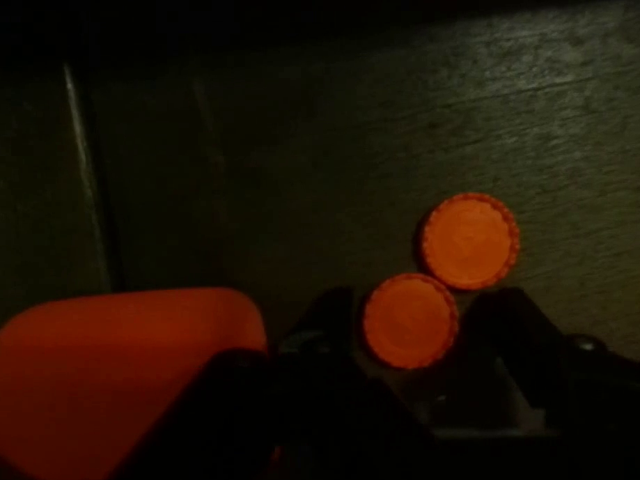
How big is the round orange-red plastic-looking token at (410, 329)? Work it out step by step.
Physical size ≈ 3.1 cm
Edge pixels: (410, 273), (410, 368)
Size in pixels = 368 − 273 = 95 px
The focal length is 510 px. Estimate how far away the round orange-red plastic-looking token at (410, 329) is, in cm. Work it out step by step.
Depth = focal length × physical size ÷ size in pixels = 510 × 3.1 ÷ 95 = 16.6 cm
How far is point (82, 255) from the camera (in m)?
0.166
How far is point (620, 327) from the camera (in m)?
0.176
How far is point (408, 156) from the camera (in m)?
0.167
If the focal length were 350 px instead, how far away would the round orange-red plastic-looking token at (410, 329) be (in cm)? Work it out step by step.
Depth = focal length × physical size ÷ size in pixels = 350 × 3.1 ÷ 95 = 11.4 cm
